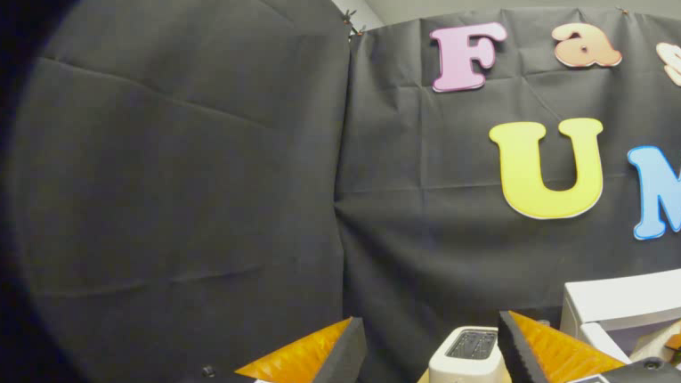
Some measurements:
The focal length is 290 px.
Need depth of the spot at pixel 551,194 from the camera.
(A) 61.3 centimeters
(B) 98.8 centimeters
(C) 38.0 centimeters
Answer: A
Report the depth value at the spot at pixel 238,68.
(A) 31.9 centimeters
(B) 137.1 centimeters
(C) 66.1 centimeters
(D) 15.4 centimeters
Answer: C
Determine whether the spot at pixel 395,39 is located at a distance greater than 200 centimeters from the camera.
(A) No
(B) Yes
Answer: A
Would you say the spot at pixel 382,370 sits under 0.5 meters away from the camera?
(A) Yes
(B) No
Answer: B
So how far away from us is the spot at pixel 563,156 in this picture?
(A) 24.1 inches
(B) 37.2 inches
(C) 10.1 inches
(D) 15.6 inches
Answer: A
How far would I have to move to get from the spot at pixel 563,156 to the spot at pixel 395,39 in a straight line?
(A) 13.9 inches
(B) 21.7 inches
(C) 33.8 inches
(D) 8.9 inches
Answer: C
